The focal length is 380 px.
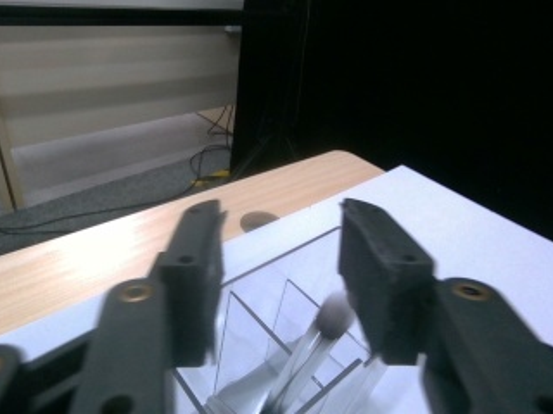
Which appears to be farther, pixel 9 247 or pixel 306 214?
pixel 9 247

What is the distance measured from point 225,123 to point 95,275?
174.8 centimetres

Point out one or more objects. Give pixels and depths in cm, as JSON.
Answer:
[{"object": "box", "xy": [251, 328], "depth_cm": 16.5}]

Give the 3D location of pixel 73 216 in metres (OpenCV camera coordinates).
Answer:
(-0.756, 0.035, 1.334)

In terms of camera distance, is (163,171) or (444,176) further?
(163,171)

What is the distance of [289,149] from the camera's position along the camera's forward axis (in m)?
1.492

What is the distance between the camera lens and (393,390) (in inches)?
9.93

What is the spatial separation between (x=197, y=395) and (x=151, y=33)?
140.0cm

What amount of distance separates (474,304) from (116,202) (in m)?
1.542

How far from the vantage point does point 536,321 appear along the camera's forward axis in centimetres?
33.2

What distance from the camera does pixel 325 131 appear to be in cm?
133.5

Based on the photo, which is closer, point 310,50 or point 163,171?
point 310,50

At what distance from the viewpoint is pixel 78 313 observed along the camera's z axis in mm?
248

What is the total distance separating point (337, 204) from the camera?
429 millimetres

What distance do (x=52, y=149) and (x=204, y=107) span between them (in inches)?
26.48

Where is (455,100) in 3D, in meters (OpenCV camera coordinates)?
(0.442, -0.264, 0.967)

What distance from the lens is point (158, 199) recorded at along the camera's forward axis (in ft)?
5.020

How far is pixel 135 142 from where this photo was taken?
174.1 cm
